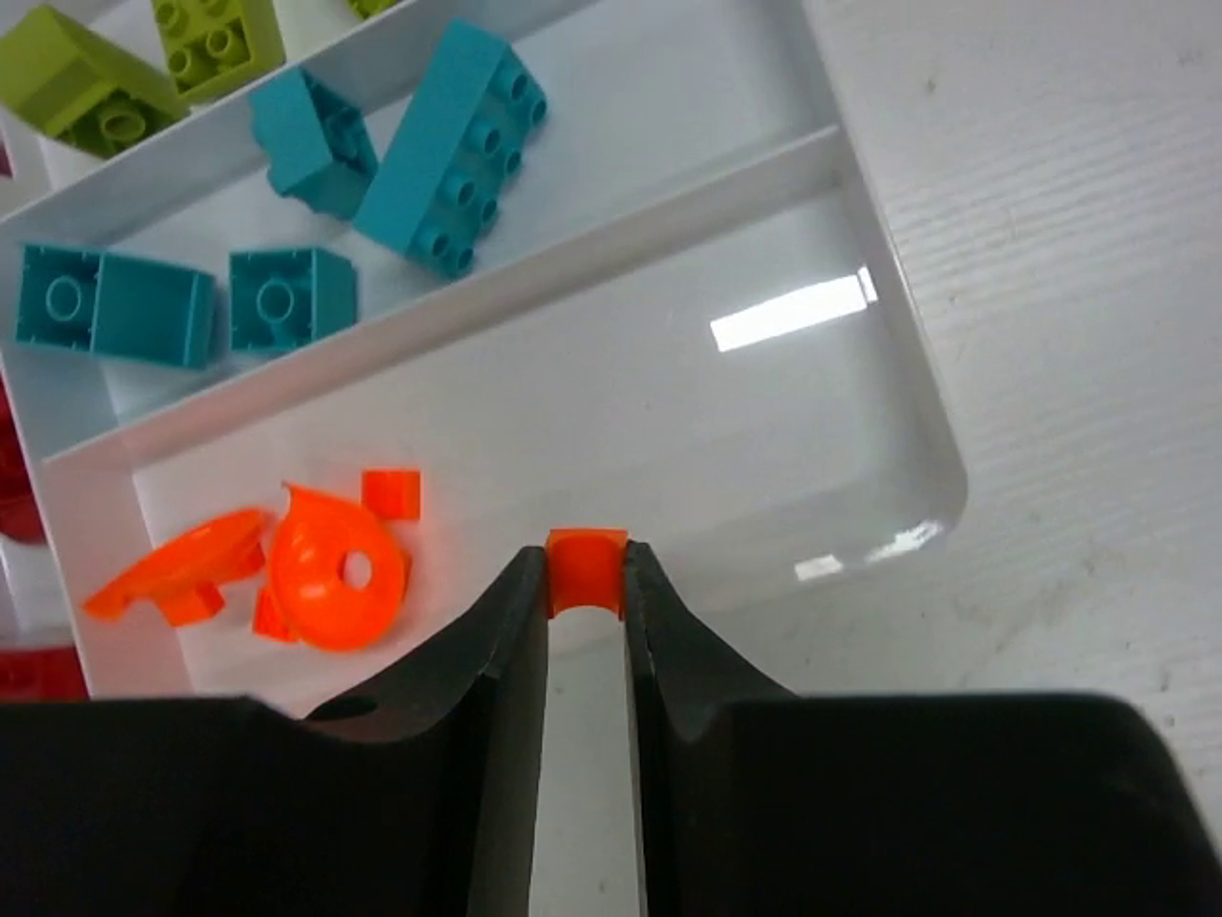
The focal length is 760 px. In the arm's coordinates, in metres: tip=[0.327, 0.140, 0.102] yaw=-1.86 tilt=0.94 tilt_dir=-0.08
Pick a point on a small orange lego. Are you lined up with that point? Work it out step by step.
Small orange lego: pixel (587, 568)
Where the gripper would land, going straight down: (588, 561)
Offset right in the picture ≈ 0.000 m
Offset up in the picture ≈ -0.001 m
Picture right, in the arm's axes = (cos(yaw), sin(yaw)) = (cos(-1.86), sin(-1.86)) = (-0.285, -0.958)
Picture up, in the arm's axes = (-sin(yaw), cos(yaw)) = (0.958, -0.285)
Move = offset right × picture right + offset up × picture up = 0.000 × (-0.285, -0.958) + (-0.001) × (0.958, -0.285) = (-0.001, 0.000) m
New position = tip + move = (0.327, 0.140) + (-0.001, 0.000) = (0.326, 0.140) m
Distance to move = √((-0.001)² + 0.000²) = 0.001 m
Lined up (within 0.02 m)? 0.001 < 0.02, so yes
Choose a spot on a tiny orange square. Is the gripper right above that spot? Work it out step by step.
Tiny orange square: pixel (392, 491)
Where the gripper would land, going straight down: (588, 561)
Offset right in the picture ≈ -0.088 m
Offset up in the picture ≈ 0.014 m
Picture right, in the arm's axes = (cos(yaw), sin(yaw)) = (cos(-1.86), sin(-1.86)) = (-0.285, -0.958)
Picture up, in the arm's axes = (-sin(yaw), cos(yaw)) = (0.958, -0.285)
Move = offset right × picture right + offset up × picture up = -0.088 × (-0.285, -0.958) + 0.014 × (0.958, -0.285) = (0.038, 0.080) m
New position = tip + move = (0.327, 0.140) + (0.038, 0.080) = (0.365, 0.220) m
Distance to move = √(0.038² + 0.080²) = 0.089 m
Lined up (within 0.02 m)? 0.089 ≥ 0.02, so no
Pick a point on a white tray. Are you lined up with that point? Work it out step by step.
White tray: pixel (902, 363)
Where the gripper would land, going straight down: (588, 561)
Offset right in the picture ≈ 0.065 m
Offset up in the picture ≈ 0.048 m
Picture right, in the arm's axes = (cos(yaw), sin(yaw)) = (cos(-1.86), sin(-1.86)) = (-0.285, -0.958)
Picture up, in the arm's axes = (-sin(yaw), cos(yaw)) = (0.958, -0.285)
Move = offset right × picture right + offset up × picture up = 0.065 × (-0.285, -0.958) + 0.048 × (0.958, -0.285) = (0.027, -0.076) m
New position = tip + move = (0.327, 0.140) + (0.027, -0.076) = (0.354, 0.064) m
Distance to move = √(0.027² + (-0.076)²) = 0.081 m
Lined up (within 0.02 m)? 0.081 ≥ 0.02, so no
